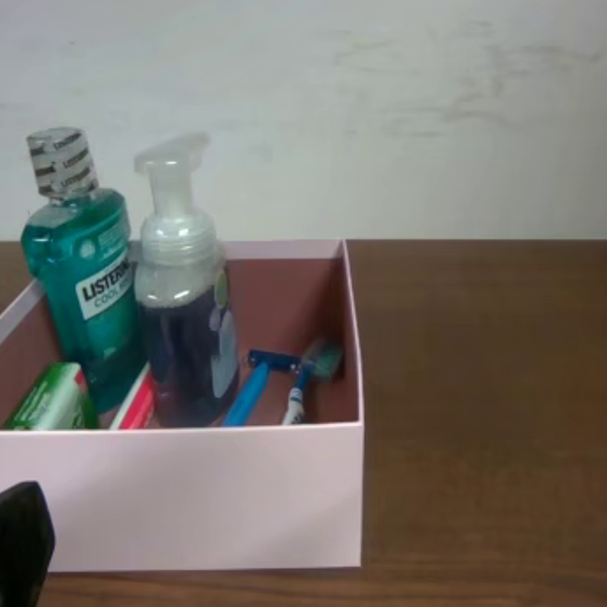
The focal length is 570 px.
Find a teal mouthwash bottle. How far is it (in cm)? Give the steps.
Location: (76, 229)
Endpoints: (63, 129), (96, 411)
Size in pixels = sqrt((96 - 63)**2 + (411 - 129)**2) = 284 px
True size ~ 17.3 cm
Depth = focal length * true size / size in pixels = 570 * 17.3 / 284 = 34.7 cm
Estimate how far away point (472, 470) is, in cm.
32.9
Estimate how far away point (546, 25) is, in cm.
51.9
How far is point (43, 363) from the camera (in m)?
0.349
